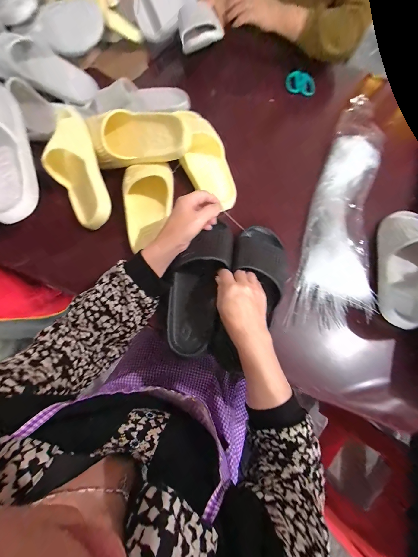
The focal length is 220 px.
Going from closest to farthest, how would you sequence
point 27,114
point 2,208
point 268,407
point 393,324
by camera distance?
point 268,407
point 2,208
point 393,324
point 27,114

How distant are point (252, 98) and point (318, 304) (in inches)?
33.43

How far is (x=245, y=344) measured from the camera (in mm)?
338

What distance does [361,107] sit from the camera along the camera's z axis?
58.5cm

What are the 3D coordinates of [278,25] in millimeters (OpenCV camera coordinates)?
(194, -711, 629)

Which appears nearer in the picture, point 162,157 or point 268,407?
point 268,407

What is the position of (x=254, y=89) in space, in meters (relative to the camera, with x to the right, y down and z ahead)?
(0.170, -0.698, 0.829)

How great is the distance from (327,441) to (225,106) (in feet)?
4.697

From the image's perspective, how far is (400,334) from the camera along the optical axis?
1.392 ft

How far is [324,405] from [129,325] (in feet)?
3.620

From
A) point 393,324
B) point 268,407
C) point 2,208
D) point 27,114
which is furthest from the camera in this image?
point 27,114

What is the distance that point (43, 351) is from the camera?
0.975 ft

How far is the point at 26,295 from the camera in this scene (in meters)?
0.498

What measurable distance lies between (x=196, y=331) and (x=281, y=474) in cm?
35.6

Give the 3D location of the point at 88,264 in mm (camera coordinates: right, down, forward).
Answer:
(-313, -37, 585)

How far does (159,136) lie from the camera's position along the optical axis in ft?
1.490

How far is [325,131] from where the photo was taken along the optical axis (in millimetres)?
886

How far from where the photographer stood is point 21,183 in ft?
1.242

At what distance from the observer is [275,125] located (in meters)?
0.922

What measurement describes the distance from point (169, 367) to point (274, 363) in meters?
0.324

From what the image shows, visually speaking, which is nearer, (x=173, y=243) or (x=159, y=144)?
(x=173, y=243)

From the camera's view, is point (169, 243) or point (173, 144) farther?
point (173, 144)

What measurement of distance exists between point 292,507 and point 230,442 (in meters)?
0.304
